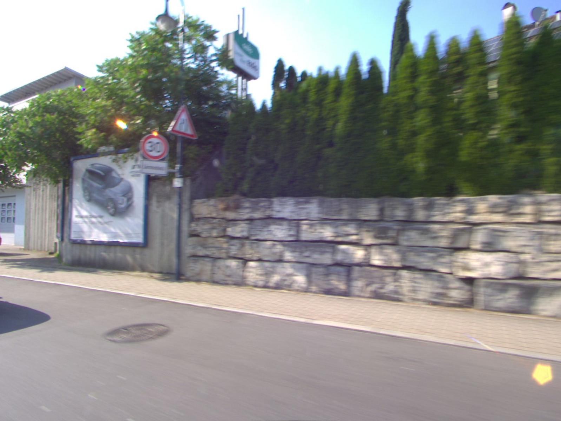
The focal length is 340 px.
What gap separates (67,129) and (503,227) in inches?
498

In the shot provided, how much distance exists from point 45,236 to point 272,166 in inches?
651

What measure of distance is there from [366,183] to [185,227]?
15.9ft

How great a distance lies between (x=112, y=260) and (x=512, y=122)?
10765 mm

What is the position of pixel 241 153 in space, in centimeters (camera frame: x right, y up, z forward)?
(-102, 141, 898)

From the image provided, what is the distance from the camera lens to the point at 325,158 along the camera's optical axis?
775cm

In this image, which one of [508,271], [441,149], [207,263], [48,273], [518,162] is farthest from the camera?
[48,273]

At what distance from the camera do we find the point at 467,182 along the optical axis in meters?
6.23

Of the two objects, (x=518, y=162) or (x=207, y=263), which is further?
(x=207, y=263)

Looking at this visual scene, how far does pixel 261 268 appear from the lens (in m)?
7.52

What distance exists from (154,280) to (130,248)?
2171 millimetres

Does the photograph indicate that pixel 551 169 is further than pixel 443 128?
No

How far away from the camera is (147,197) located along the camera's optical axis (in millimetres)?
9940

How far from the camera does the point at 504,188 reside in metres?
5.95

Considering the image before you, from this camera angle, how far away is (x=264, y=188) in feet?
27.3

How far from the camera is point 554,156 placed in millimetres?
5686

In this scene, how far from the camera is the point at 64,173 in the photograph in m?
11.6

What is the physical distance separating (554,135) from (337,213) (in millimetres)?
3975

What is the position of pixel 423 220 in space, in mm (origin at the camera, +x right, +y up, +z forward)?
(2692, -174, 6380)

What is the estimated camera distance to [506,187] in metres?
5.91

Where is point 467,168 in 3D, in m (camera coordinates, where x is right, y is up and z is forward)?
(3.46, 0.75, 6.26)

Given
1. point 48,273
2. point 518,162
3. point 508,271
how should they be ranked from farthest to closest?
point 48,273
point 518,162
point 508,271
